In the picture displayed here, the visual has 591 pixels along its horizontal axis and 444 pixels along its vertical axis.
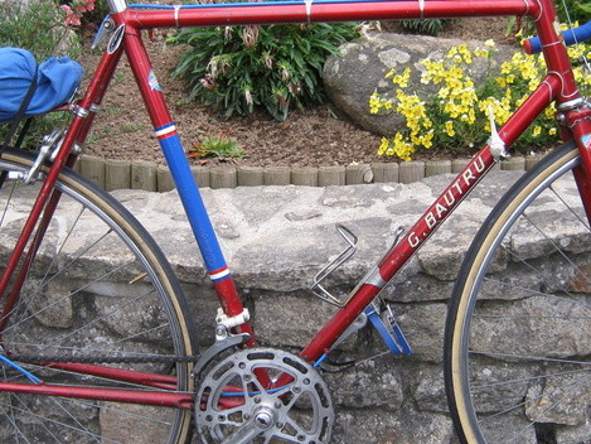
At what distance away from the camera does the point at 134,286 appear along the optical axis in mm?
2567

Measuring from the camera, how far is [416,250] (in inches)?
86.0

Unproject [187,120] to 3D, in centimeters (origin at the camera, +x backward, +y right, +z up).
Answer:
(-335, -41, 38)

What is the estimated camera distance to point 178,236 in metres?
2.58

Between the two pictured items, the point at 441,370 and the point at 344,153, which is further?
the point at 344,153

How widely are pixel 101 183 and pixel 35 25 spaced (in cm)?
70

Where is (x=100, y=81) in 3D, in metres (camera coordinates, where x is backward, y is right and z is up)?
(-2.14, -0.47, 0.33)

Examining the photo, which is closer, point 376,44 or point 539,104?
point 539,104

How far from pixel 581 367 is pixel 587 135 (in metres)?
0.99

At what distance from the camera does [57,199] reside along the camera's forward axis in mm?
2253

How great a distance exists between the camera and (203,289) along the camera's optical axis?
8.32 ft

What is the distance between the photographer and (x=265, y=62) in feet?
10.5

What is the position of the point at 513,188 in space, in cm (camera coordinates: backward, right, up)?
(-207, 50, 8)

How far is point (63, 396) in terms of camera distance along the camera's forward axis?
231 cm

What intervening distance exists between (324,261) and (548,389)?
845 mm

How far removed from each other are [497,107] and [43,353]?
1591mm

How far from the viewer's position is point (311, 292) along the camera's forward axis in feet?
8.03

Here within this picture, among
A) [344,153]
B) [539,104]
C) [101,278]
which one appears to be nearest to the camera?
[539,104]

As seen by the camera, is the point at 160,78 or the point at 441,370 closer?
the point at 441,370

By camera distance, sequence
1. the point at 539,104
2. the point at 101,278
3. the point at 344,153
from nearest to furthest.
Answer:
the point at 539,104 → the point at 101,278 → the point at 344,153

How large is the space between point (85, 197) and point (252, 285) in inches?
20.7

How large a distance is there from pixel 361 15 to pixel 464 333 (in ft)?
2.56

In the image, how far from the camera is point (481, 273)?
82.8 inches
